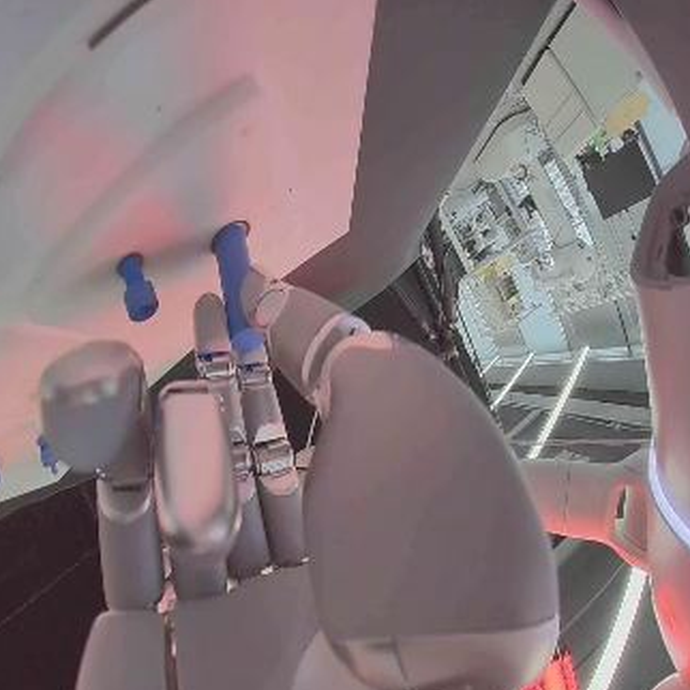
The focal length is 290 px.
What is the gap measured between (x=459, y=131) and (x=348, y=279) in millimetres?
219

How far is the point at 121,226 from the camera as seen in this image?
86mm

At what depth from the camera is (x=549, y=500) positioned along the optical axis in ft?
1.16

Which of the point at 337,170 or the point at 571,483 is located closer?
the point at 337,170

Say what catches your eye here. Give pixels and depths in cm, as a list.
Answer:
- blue peg (230, 275): 13.0 cm

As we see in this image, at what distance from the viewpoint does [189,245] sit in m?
0.13

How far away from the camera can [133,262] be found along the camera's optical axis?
99 millimetres

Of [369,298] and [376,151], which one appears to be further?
[369,298]

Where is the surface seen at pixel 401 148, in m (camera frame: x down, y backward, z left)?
(-0.114, -0.194, -0.042)

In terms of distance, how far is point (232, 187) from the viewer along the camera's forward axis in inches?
4.65

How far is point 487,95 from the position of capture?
19.0 cm

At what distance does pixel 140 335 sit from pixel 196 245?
0.07 meters

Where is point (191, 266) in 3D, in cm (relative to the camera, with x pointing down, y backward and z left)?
(-3.5, -14.0, 8.1)

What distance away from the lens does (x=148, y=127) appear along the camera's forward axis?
6.8 cm

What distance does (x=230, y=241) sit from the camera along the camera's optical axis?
13.1 cm

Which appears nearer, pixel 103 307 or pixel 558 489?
pixel 103 307

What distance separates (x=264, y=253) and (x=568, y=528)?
1.606 feet

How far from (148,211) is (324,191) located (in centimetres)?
11.2
